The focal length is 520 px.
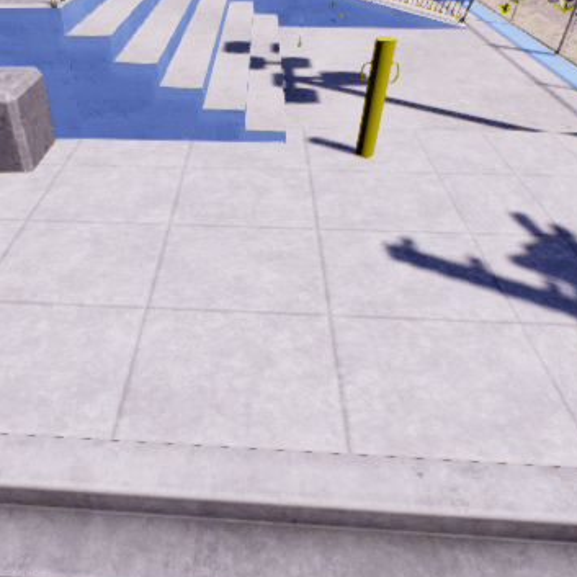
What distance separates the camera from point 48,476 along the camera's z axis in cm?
261

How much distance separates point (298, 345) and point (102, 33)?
4.42 m

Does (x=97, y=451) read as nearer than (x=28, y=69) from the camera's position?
Yes

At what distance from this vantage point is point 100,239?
4586 mm

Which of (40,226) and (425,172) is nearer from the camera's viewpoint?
(40,226)

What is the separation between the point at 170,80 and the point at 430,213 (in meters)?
3.38

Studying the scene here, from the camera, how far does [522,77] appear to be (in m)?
9.49

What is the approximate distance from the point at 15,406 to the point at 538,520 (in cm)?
300

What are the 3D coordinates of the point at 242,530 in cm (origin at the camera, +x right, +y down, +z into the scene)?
(-26, 132, 274)

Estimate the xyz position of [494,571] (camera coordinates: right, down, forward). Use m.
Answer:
(1.03, 1.46, 2.75)

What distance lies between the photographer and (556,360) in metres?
3.82

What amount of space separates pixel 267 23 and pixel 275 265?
8333 millimetres

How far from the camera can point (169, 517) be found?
8.99ft

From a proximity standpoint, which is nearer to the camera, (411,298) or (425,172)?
(411,298)

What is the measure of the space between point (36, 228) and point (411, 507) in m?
3.93

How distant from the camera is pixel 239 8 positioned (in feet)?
35.9

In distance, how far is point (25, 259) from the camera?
4248 millimetres

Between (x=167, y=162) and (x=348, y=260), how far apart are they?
8.56ft

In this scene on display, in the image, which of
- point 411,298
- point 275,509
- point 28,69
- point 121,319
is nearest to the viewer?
point 275,509

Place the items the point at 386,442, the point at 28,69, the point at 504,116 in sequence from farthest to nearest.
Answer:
1. the point at 504,116
2. the point at 28,69
3. the point at 386,442

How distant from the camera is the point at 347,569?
8.69 feet

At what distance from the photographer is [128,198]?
5.23m

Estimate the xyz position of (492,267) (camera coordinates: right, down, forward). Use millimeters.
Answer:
(1641, -147, 4694)
